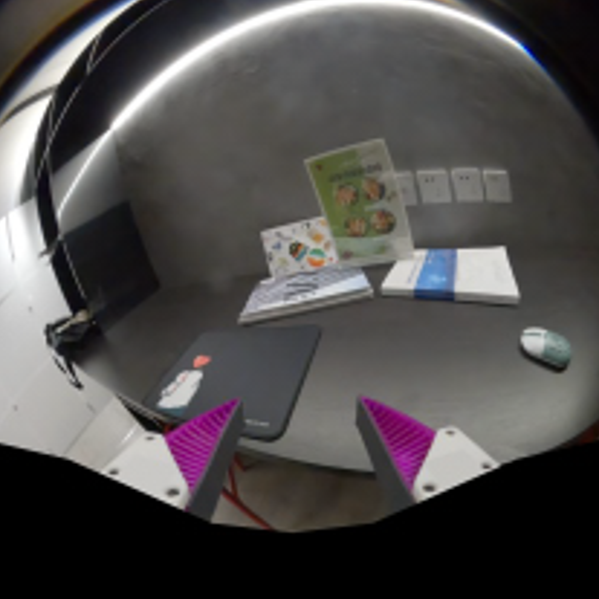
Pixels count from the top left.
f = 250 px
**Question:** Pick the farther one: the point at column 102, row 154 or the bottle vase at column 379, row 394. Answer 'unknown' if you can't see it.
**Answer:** unknown

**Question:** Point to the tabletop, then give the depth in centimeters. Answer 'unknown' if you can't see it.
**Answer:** column 403, row 357, 34.3 centimeters

